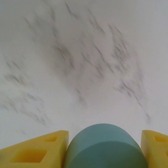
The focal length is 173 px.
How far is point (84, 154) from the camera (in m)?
0.07
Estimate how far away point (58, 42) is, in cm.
13.9
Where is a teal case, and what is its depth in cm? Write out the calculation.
Location: (103, 161)
Opposite edges: (65, 158), (144, 158)
Size in pixels = 144 - 65 = 79 px
Real size ≈ 3.4 cm
Depth = focal length × real size / size in pixels = 173 × 3.4 / 79 = 7.4 cm
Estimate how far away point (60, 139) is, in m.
0.08
